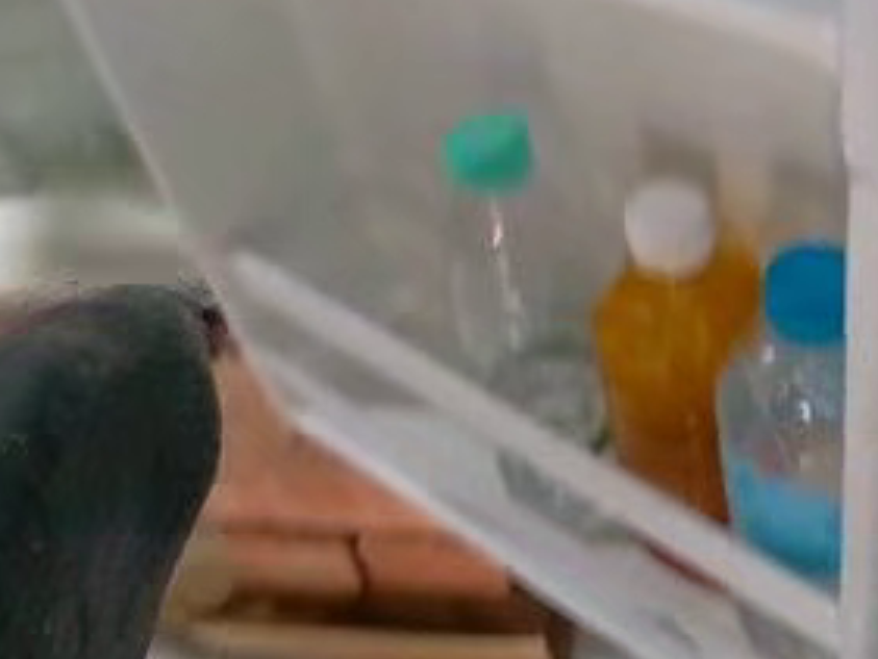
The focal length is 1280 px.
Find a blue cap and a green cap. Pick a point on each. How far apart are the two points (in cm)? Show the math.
Blue cap: at (804, 295), depth ≈ 36.8 cm
Green cap: at (488, 151), depth ≈ 43.5 cm
Gap across the image ≈ 10.5 cm
Depth gap = 43.5 - 36.8 = 6.7 cm
Distance = √(gap across the image² + depth gap²) = √(10.5² + 6.7²) = 12.5 cm
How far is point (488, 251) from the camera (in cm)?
48.1
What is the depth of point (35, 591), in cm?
7.0
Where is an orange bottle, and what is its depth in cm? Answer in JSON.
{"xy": [660, 363], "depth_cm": 44.5}
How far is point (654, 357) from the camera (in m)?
0.445
